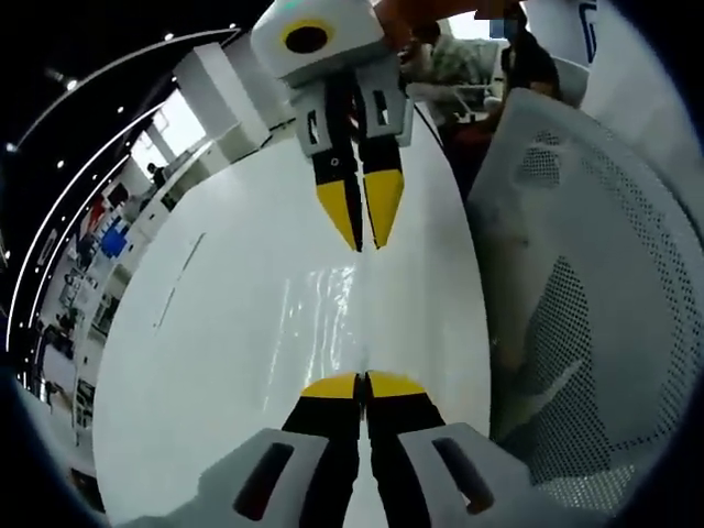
What is the distance between the camera and the white table located at 209,363? Answer in cm. No need to be exact. -> Approximately 26 centimetres
Is point 468,332 further away from the camera than point 403,79? (Y/N) -> Y
what is distance of point 403,114 to the camera
Answer in cm. No need to be exact. -> Approximately 12 centimetres
Point 403,79 is how far from the white table located at 209,363? Answer in cm. No need to be exact. -> Approximately 38 centimetres
